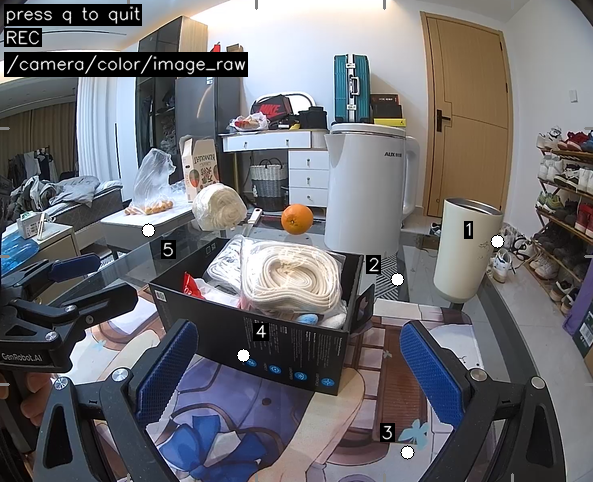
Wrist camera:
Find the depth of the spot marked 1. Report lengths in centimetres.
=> 132.2 centimeters
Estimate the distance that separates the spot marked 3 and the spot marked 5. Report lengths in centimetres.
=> 107.8 centimeters
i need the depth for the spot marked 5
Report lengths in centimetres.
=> 90.6 centimeters
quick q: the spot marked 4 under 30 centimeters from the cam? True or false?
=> True
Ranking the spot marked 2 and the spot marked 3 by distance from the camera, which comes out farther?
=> The spot marked 2
